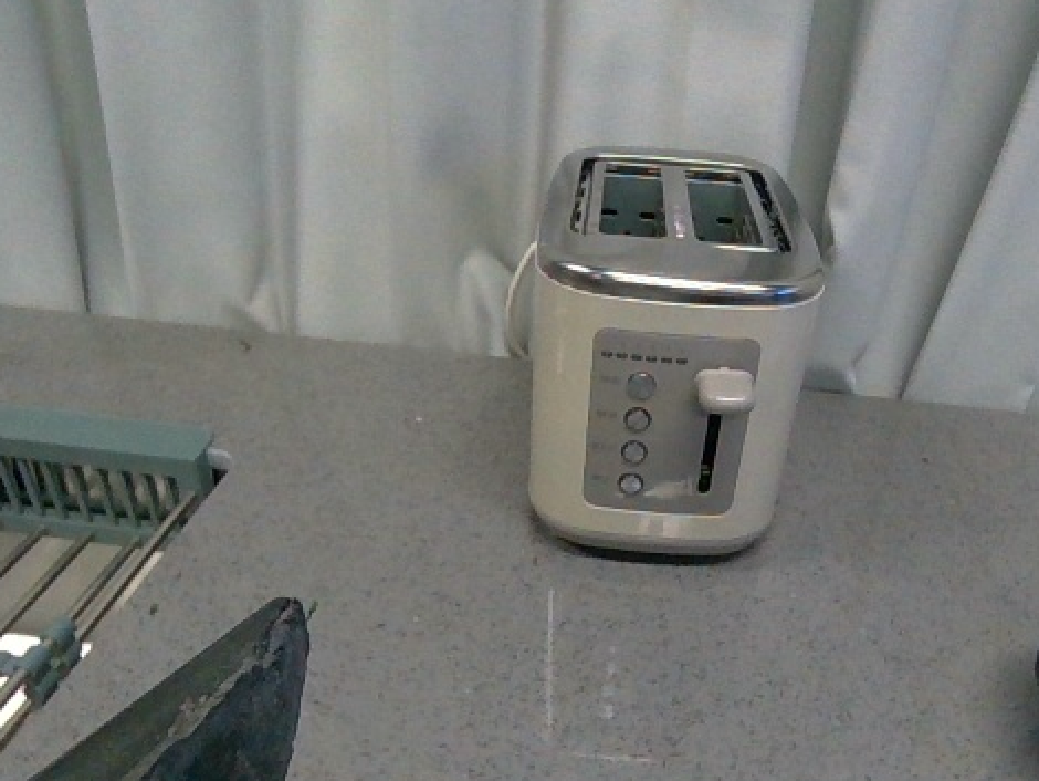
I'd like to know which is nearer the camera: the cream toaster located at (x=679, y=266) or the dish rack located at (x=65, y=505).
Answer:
The cream toaster.
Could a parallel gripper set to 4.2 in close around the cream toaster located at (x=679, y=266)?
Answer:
No.
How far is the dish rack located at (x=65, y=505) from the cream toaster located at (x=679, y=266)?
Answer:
19.0 in.
